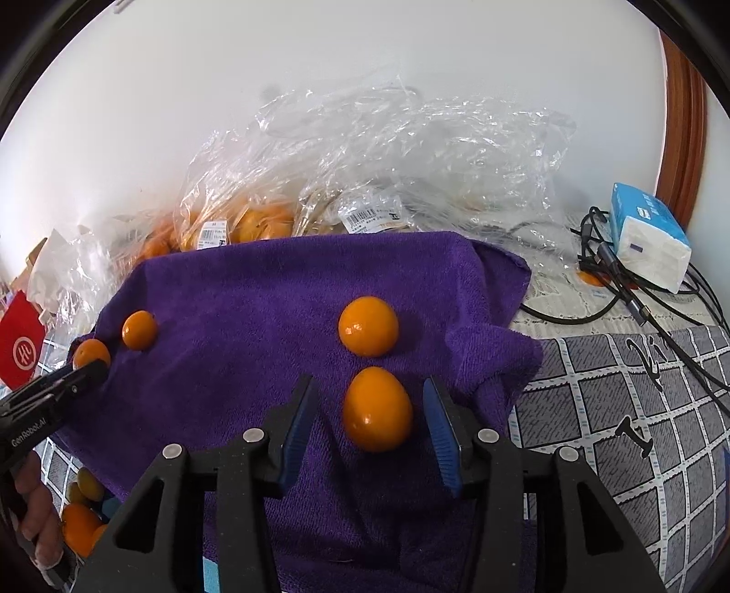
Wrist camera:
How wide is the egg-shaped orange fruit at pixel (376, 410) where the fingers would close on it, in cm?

Approximately 3.0 cm

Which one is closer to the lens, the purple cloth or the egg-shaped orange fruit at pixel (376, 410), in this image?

The egg-shaped orange fruit

